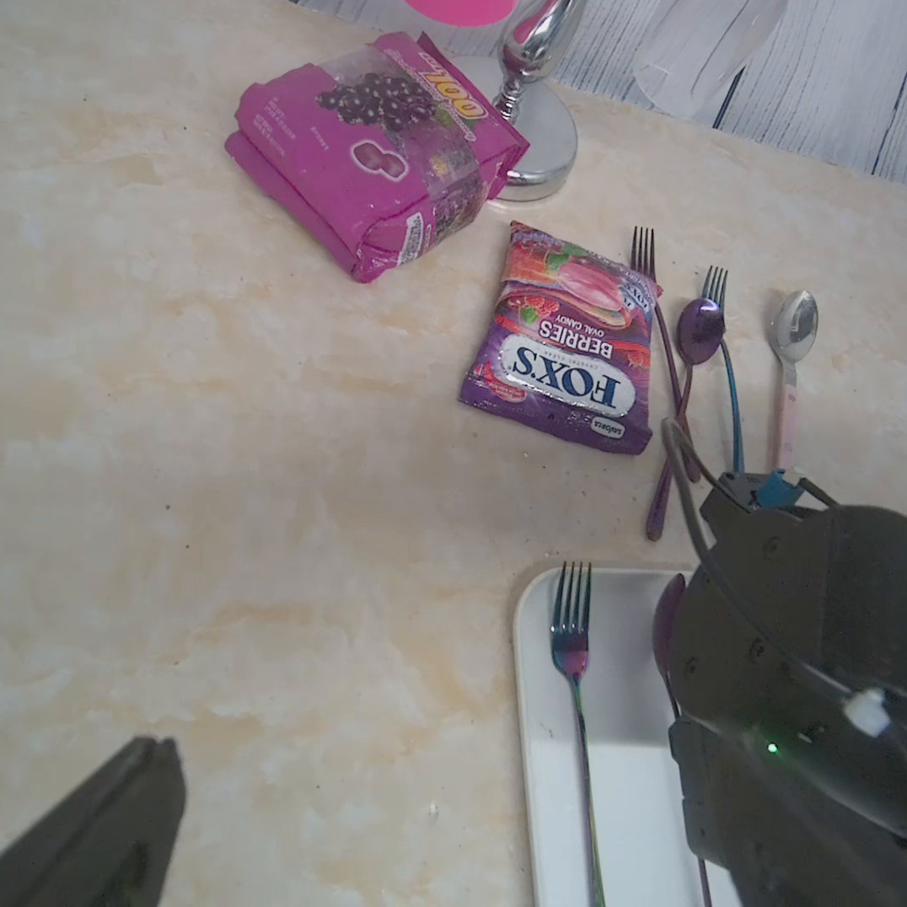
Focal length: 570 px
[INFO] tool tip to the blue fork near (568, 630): 24.3 centimeters
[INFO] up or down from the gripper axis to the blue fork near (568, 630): Down
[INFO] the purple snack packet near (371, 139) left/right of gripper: Left
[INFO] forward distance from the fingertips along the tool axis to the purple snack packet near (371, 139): 32.7 centimeters
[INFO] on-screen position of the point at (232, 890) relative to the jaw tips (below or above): Below
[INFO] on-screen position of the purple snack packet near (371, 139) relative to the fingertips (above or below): Above
